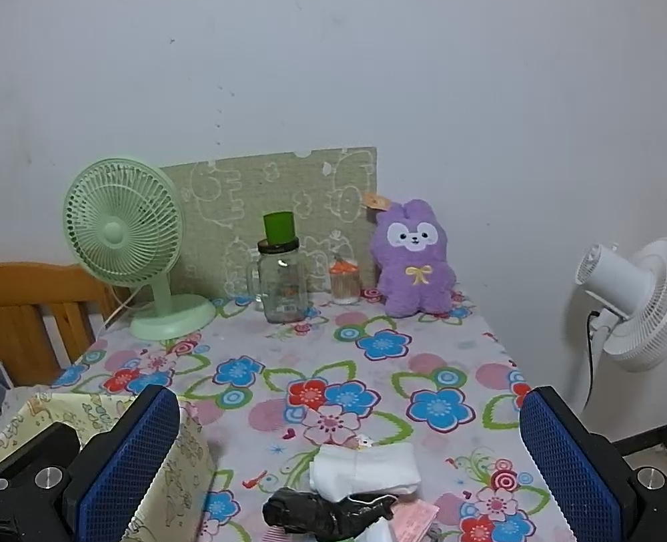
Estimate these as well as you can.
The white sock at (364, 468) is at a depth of thirty-one centimetres.
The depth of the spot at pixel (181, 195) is eighty centimetres.
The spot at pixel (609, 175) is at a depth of seventy-six centimetres.
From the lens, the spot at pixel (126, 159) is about fifty-six centimetres away.
